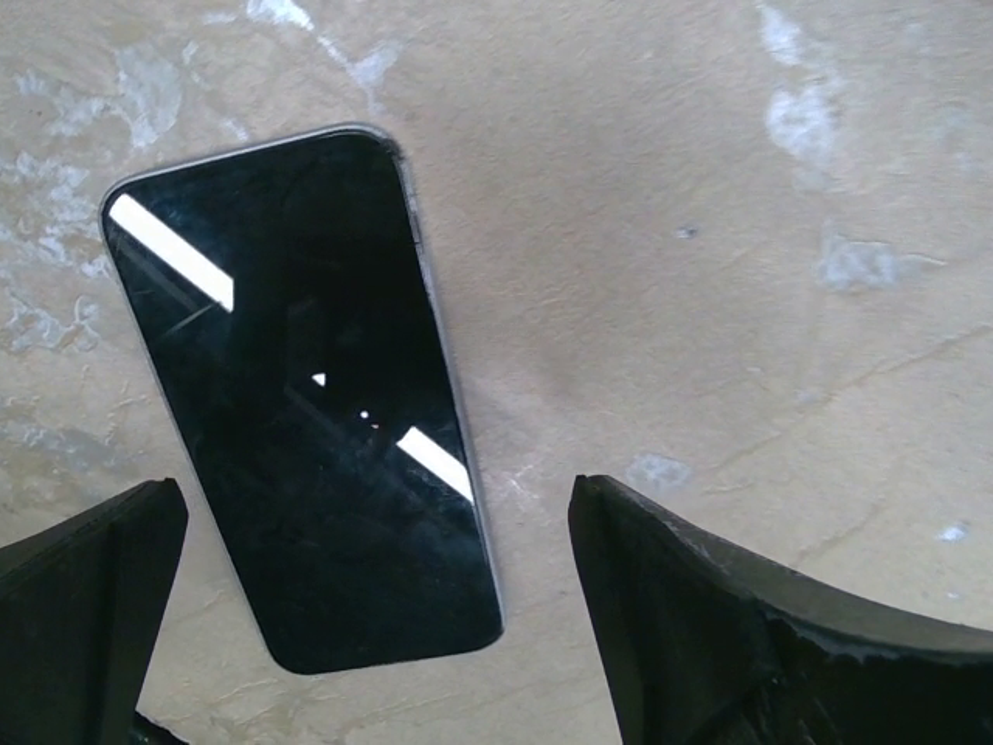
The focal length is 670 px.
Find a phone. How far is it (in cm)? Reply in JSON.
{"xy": [264, 239], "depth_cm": 14.7}
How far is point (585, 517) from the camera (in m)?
0.153
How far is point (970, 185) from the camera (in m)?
0.144
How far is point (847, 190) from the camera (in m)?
0.145
